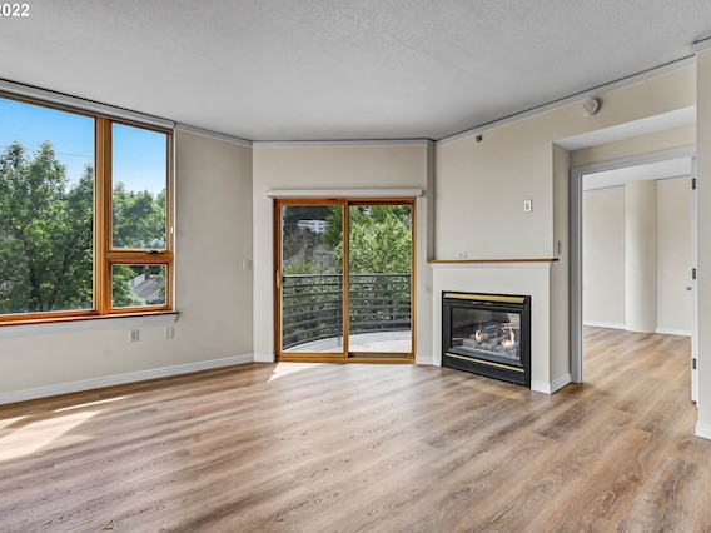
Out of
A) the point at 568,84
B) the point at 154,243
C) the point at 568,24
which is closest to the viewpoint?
the point at 568,24

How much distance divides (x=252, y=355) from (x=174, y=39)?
3318 mm

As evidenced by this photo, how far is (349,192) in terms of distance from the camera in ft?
14.7

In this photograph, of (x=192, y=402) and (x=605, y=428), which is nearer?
(x=605, y=428)

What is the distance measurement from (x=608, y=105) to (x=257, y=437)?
12.2 ft

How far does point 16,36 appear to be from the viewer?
8.51 feet

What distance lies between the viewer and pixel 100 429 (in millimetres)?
2773

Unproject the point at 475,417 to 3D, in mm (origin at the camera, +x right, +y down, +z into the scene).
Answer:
(901, 1132, 2843)

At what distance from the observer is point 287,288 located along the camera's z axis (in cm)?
472

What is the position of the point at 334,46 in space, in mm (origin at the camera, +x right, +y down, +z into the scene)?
(-135, -1489, 2611)

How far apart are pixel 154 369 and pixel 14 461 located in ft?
5.46

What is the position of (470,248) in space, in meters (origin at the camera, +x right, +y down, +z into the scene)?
(1.26, -0.20, 4.15)

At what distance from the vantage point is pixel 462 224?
423 cm

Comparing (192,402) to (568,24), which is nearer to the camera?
(568,24)

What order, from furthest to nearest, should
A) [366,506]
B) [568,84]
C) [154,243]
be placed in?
[154,243]
[568,84]
[366,506]

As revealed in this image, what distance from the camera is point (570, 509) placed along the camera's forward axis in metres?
1.75

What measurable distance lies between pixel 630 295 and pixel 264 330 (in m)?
5.79

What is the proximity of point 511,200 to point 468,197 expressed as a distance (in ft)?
1.68

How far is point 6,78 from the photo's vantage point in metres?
3.20

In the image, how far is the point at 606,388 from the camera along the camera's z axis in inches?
135

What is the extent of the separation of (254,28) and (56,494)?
9.19ft

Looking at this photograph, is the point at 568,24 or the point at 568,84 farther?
the point at 568,84

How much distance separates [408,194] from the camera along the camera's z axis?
4.41m
